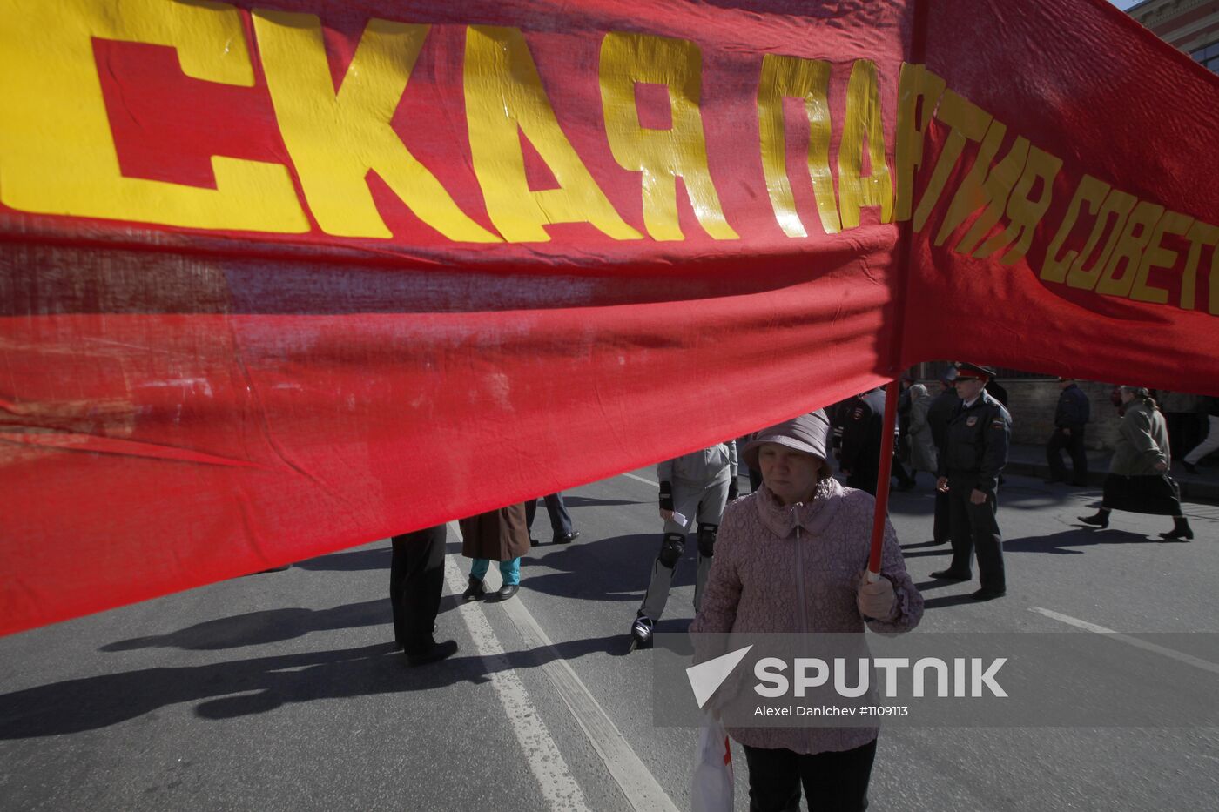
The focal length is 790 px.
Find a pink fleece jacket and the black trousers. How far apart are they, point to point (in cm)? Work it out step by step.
Pink fleece jacket: at (792, 572), depth: about 216.5 cm
Black trousers: at (814, 777), depth: about 217.6 cm
Difference across the image: about 57.1 cm
Depth difference = 217.6 - 216.5 = 1.1 cm
Distance = sqrt(difference across the image^2 + depth difference^2) = sqrt(57.1^2 + 1.1^2) = 57.1 cm
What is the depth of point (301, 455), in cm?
126.3
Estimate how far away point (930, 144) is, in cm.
180.0
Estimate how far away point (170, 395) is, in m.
1.194
